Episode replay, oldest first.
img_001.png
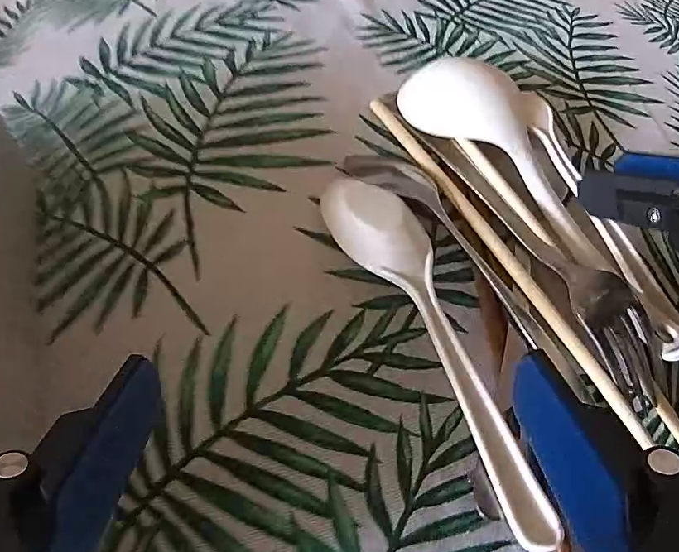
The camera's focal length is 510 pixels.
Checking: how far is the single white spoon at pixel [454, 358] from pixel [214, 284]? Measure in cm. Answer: 8.7
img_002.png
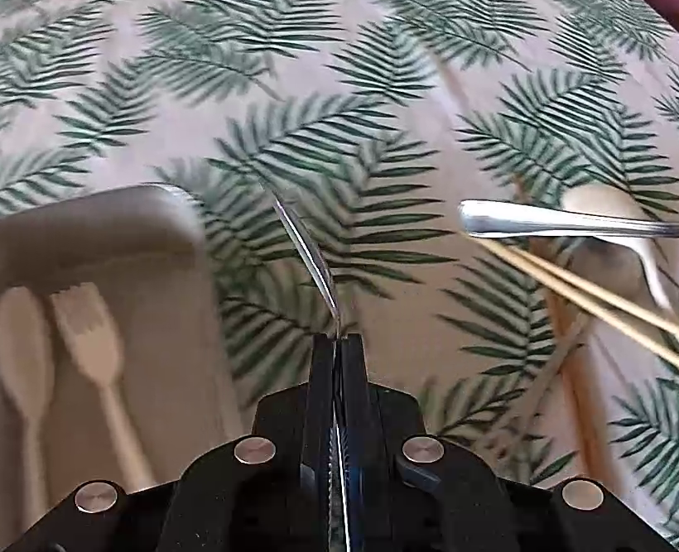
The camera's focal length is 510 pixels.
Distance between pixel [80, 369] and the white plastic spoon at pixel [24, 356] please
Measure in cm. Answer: 3.0
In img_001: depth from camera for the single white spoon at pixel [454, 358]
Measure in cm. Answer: 16.6
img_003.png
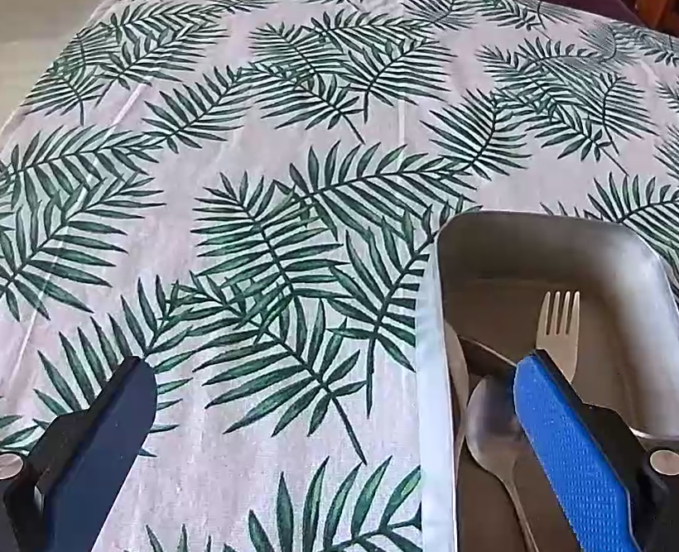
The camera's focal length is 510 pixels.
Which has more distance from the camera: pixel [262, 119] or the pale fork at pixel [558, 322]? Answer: pixel [262, 119]
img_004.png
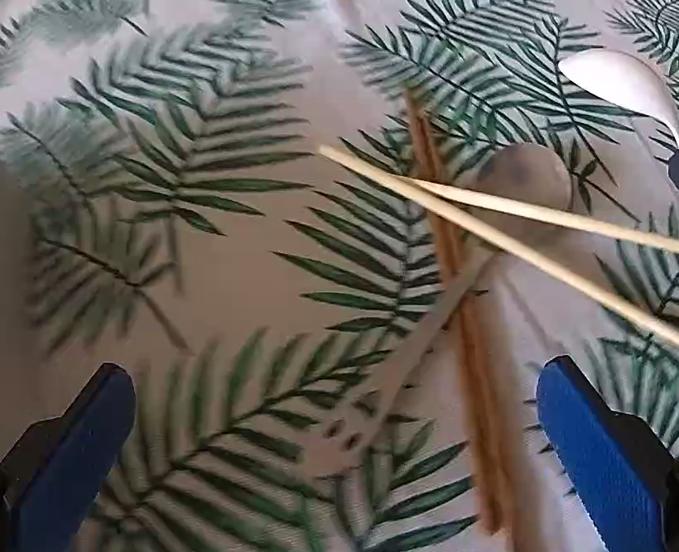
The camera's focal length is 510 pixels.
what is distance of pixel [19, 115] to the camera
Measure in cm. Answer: 23.8
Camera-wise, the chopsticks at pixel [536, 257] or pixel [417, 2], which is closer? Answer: chopsticks at pixel [536, 257]
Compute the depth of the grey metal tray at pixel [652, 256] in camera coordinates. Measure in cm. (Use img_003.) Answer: 22.3
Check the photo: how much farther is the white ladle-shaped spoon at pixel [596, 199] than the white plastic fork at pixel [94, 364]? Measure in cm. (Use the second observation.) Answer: 5.8
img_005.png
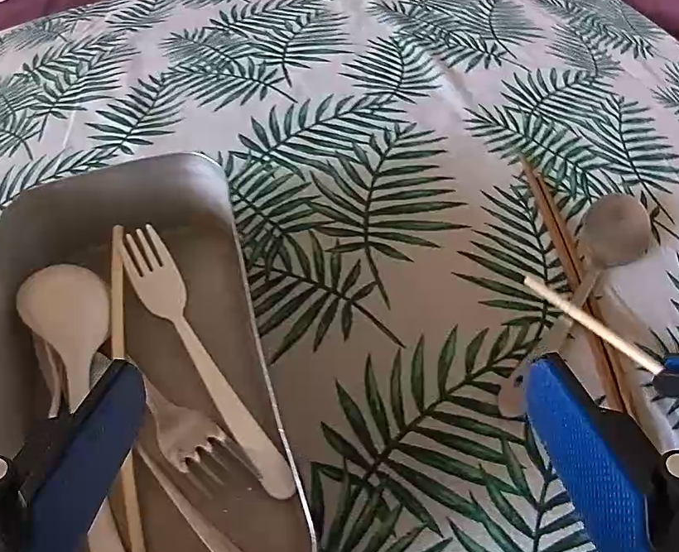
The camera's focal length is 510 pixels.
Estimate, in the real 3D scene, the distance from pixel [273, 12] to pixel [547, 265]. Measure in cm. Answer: 37.1
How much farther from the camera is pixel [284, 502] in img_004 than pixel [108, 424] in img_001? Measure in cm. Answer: 6.4
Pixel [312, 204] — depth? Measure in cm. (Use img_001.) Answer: 19.7
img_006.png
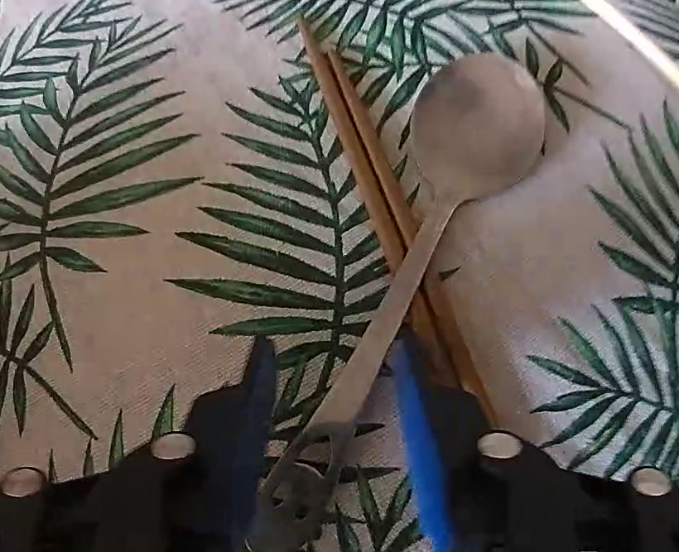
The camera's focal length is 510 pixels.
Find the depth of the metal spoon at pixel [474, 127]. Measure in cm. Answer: 14.7
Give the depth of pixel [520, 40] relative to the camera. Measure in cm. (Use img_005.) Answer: 43.0
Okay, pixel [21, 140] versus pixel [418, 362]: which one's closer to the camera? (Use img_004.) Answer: pixel [418, 362]
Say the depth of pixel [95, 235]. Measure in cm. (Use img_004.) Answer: 20.1
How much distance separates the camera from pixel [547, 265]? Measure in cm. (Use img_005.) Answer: 26.7
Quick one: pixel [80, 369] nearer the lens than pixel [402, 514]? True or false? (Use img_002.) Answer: false
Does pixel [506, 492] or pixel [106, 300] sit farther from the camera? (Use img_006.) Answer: pixel [106, 300]
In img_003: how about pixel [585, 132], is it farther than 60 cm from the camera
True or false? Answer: false
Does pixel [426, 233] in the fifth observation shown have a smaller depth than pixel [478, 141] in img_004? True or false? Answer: false
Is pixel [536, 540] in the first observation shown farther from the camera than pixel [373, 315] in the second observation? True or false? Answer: false
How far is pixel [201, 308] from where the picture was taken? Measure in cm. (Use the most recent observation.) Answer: 14.3
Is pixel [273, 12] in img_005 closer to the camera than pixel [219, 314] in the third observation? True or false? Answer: false
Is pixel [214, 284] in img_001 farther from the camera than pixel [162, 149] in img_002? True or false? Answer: false
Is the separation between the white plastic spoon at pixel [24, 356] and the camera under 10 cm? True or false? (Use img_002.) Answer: false
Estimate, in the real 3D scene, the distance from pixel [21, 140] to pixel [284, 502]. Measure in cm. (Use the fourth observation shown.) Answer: 22.3
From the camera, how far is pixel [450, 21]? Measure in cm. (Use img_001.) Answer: 26.8
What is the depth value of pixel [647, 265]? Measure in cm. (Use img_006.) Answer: 14.1
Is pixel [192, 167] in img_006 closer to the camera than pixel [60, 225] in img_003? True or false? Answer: true
